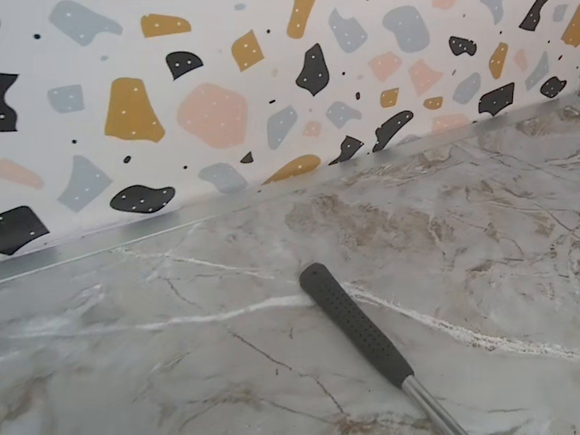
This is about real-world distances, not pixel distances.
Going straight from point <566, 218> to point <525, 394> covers one hundred eighty-five millimetres.
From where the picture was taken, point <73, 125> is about three hundred eighty-six millimetres away.
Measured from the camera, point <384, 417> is three hundred three millimetres away.
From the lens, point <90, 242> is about four hundred twenty-six millimetres away.
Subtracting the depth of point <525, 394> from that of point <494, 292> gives sixty millimetres.
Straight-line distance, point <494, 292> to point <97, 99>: three hundred seventeen millimetres.
